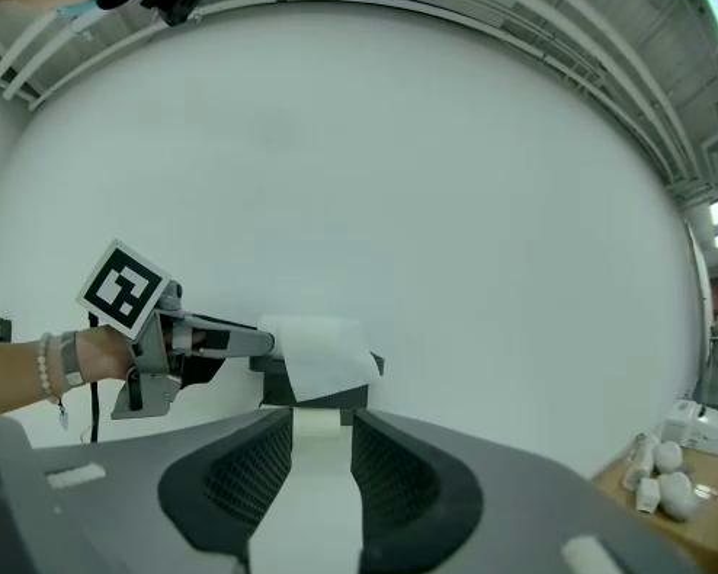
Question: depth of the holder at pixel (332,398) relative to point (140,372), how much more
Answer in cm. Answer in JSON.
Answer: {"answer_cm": 14.2}

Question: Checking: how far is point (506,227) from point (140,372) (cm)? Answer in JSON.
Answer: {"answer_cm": 62.8}

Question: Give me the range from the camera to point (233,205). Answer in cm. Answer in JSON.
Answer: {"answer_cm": 33.6}

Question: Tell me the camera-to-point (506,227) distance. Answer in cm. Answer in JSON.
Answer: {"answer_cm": 43.6}

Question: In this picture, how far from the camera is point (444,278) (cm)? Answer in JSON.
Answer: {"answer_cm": 38.1}

